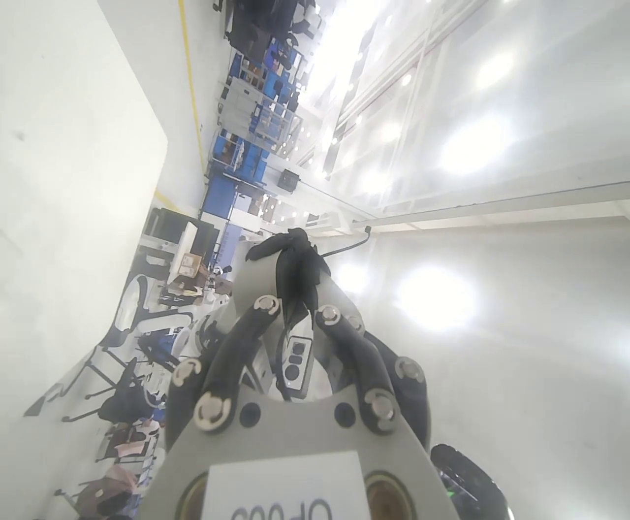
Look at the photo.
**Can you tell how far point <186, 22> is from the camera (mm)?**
I'd estimate 2200 mm.

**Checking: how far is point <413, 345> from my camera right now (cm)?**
The camera is 405.4 cm from point <413, 345>.

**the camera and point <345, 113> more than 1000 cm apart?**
No

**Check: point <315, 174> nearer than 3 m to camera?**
No

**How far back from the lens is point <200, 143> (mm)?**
Its depth is about 4185 mm.

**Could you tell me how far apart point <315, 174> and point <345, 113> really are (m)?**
The distance is about 1.836 m.

